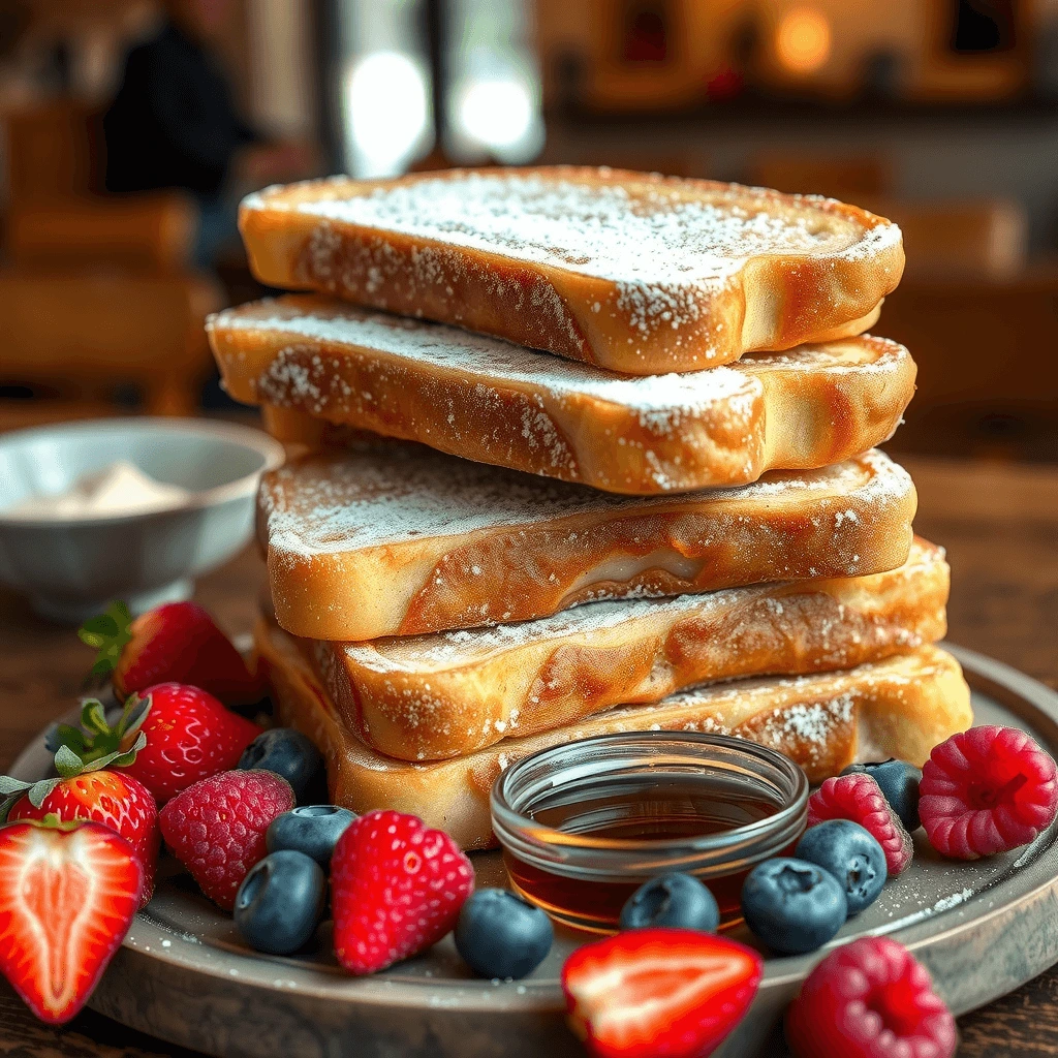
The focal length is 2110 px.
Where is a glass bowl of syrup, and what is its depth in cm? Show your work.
Pixel: (644, 820)
Opposite edges: (497, 836), (805, 798)
Size in the image = √((805 − 497)² + (836 − 798)²) = 310 px
Physical size ≈ 4.9 cm
Distance from the camera = focal length × physical size ÷ size in the image = 2110 × 4.9 ÷ 310 = 33.4 cm
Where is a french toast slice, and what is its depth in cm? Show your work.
Pixel: (743, 710)
Opposite edges: (282, 720), (970, 710)
Size in the image = √((970 − 282)² + (720 − 710)²) = 688 px
Physical size ≈ 12.1 cm
Distance from the camera = focal length × physical size ÷ size in the image = 2110 × 12.1 ÷ 688 = 37.1 cm
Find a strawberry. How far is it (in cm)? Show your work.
Pixel: (166, 735)
Opposite edges: (56, 737), (255, 737)
Size in the image = 255 − 56 = 199 px
Physical size ≈ 3.4 cm
Distance from the camera = focal length × physical size ÷ size in the image = 2110 × 3.4 ÷ 199 = 36.1 cm
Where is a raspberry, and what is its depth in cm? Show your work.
Pixel: (395, 890)
Opposite edges: (356, 972), (423, 825)
Size in the image = √((423 − 356)² + (972 − 825)²) = 162 px
Physical size ≈ 2.4 cm
Distance from the camera = focal length × physical size ÷ size in the image = 2110 × 2.4 ÷ 162 = 31.3 cm
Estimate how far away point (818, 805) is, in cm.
33.7
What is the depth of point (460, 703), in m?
0.344
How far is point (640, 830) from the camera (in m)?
0.334
